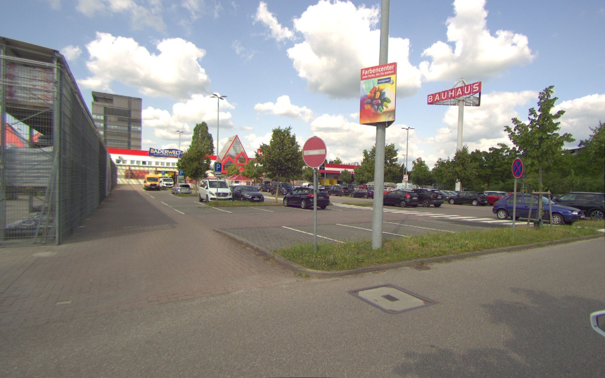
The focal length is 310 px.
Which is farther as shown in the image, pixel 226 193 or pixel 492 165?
pixel 492 165

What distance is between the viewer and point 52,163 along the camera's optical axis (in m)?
7.42

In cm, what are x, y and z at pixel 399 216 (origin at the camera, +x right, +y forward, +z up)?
(470, 1550, -122)

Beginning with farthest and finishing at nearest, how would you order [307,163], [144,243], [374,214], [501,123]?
[501,123], [144,243], [374,214], [307,163]

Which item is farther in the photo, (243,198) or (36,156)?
(243,198)

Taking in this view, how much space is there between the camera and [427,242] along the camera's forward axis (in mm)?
7598

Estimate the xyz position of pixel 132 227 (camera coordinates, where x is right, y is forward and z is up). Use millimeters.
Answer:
(-5551, 9979, -1122)

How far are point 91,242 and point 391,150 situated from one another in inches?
1048

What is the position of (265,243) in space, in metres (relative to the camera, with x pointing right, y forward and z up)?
(-0.98, 7.69, -1.25)

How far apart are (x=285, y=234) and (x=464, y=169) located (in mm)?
33562

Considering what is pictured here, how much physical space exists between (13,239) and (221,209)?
1024cm

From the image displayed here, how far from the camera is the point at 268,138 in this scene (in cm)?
2558

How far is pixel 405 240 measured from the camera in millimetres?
7632

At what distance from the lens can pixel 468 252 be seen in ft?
23.4

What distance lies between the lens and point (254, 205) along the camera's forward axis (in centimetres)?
2102

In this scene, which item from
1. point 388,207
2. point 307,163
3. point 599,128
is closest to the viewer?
point 307,163

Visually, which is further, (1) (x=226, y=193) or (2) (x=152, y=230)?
(1) (x=226, y=193)

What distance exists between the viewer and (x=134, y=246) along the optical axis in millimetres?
7132

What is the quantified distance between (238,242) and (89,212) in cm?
1078

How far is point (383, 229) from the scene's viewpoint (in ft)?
35.7

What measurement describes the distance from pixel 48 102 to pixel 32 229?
10.6ft

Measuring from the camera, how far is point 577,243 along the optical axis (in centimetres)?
881

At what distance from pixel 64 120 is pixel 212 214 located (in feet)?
25.2
